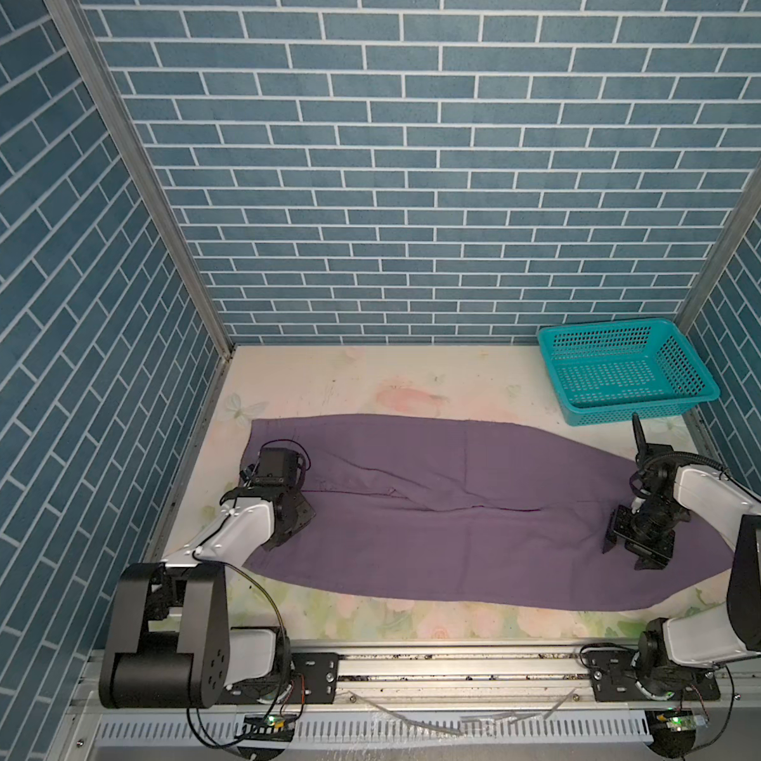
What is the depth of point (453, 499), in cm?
92.6
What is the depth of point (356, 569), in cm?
84.9
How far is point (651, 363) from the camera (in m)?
1.194
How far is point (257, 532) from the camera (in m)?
0.598
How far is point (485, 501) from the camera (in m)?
0.935
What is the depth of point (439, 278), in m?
1.104
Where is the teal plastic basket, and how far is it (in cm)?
(597, 371), 119.0 cm
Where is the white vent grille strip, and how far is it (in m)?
(598, 727), 0.717 m
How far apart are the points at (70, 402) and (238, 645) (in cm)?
47.0
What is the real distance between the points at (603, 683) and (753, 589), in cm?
39.9
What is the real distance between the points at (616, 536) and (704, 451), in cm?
42.7
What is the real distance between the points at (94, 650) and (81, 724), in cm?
10.5
